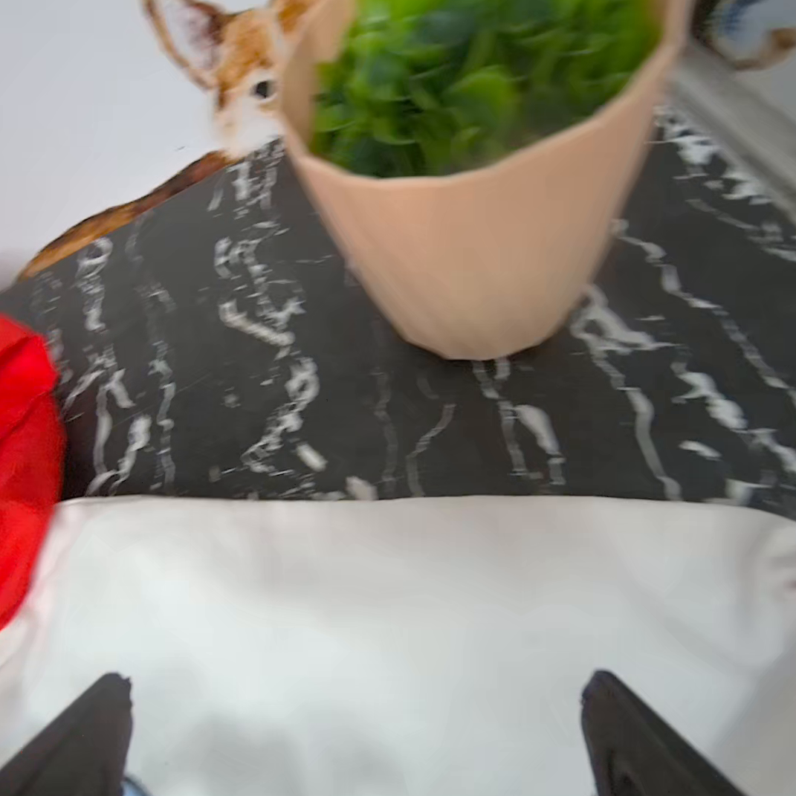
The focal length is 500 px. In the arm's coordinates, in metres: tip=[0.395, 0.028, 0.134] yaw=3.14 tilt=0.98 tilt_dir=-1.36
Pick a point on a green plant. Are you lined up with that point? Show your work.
Green plant: pixel (485, 53)
Where the gripper would land if lowered straight down: (457, 697)
Error right in the image ≈ 0.042 m
Error up in the image ≈ 0.182 m
Image right, in the arm's axes = (cos(yaw), sin(yaw)) = (cos(3.14), sin(3.14)) = (-1.000, 0.002)
Image up, in the arm's axes = (-sin(yaw), cos(yaw)) = (-0.002, -1.000)
Move = error right × image right + error up × image up = 0.042 × (-1.000, 0.002) + 0.182 × (-0.002, -1.000) = (-0.042, -0.182) m
Goal = tip + move = (0.395, 0.028) + (-0.042, -0.182) = (0.353, -0.154) m
Distance to move = √((-0.042)² + (-0.182)²) = 0.187 m
Lined up (within 0.02 m)? 0.187 ≥ 0.02, so no
